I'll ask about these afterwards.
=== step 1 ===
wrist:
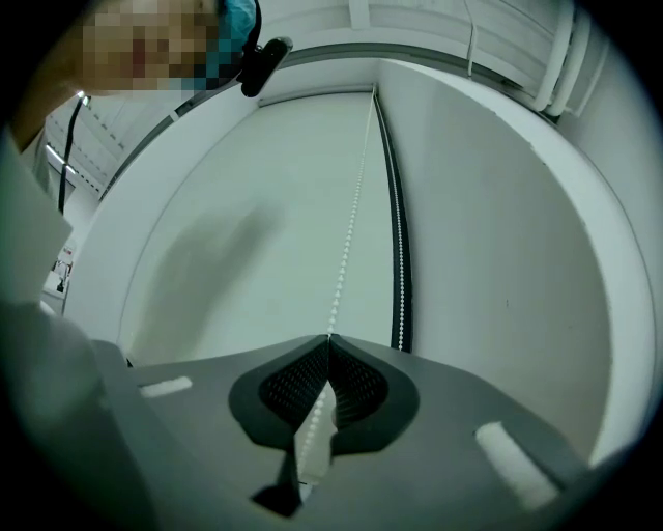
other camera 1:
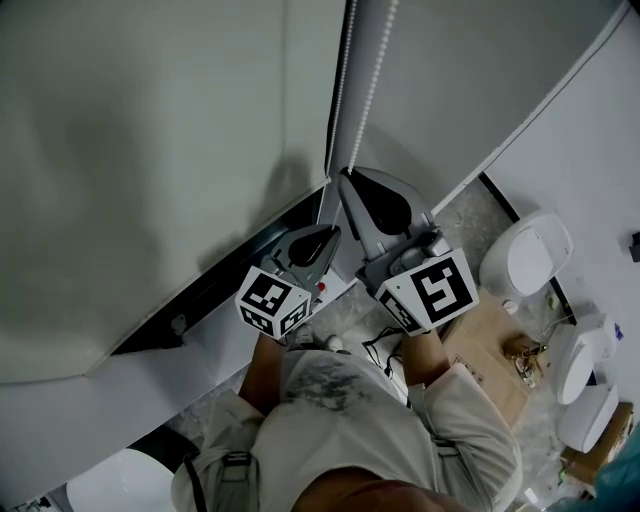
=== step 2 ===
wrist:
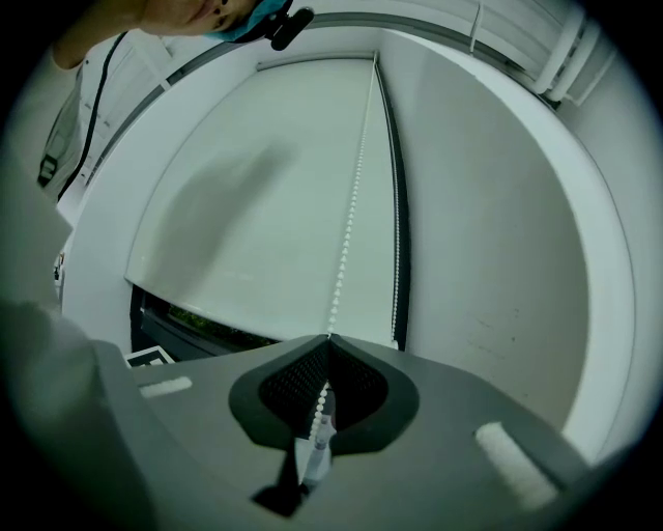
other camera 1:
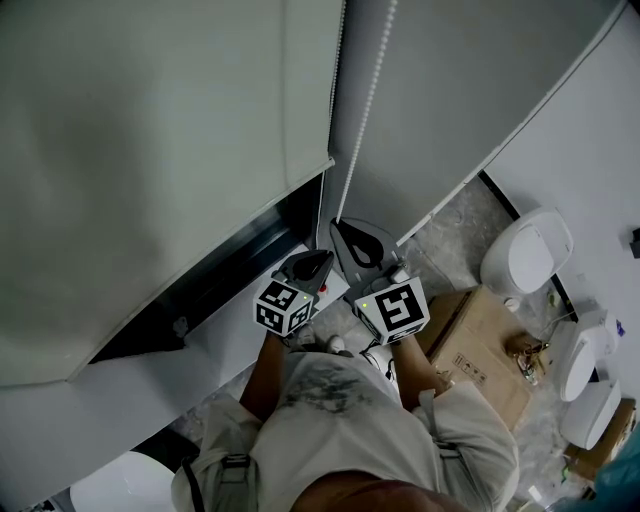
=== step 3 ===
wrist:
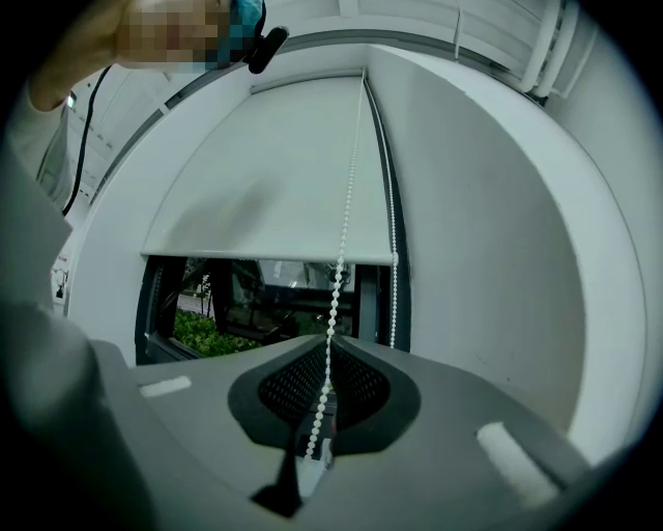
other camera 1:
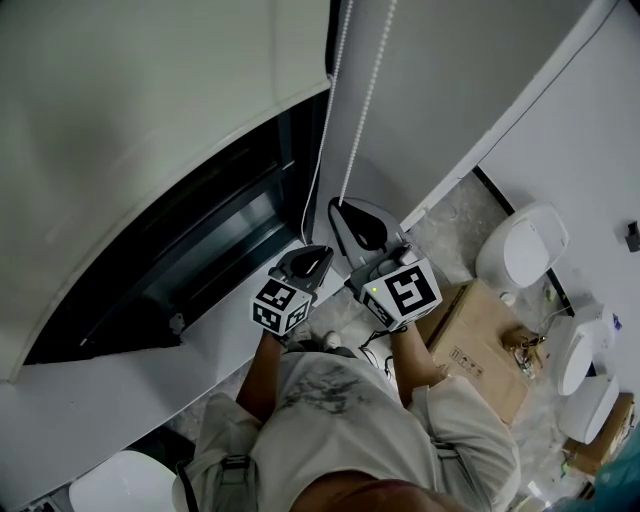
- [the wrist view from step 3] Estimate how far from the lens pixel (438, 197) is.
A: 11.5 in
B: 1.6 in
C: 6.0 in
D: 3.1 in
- C
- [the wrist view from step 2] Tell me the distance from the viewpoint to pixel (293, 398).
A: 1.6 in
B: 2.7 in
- B
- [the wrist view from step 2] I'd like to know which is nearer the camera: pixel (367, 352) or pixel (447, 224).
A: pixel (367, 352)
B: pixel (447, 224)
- A
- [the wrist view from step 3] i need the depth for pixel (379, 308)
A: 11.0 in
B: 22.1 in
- A
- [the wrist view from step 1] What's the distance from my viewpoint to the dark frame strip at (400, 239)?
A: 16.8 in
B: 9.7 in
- B
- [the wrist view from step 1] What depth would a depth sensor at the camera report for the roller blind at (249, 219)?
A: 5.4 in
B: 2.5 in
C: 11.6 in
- C
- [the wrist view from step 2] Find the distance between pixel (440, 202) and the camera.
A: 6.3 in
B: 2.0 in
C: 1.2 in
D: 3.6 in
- A
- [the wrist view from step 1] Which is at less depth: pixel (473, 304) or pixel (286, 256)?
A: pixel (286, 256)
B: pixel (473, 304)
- B
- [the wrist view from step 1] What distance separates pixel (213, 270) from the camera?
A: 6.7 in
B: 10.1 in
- B
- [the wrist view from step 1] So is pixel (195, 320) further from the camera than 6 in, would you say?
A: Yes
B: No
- A
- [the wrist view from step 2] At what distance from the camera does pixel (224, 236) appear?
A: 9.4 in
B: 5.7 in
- A
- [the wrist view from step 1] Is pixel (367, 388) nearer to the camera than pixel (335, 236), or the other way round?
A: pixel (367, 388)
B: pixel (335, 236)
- A
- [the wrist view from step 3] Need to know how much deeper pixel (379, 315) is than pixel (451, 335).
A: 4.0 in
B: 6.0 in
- B
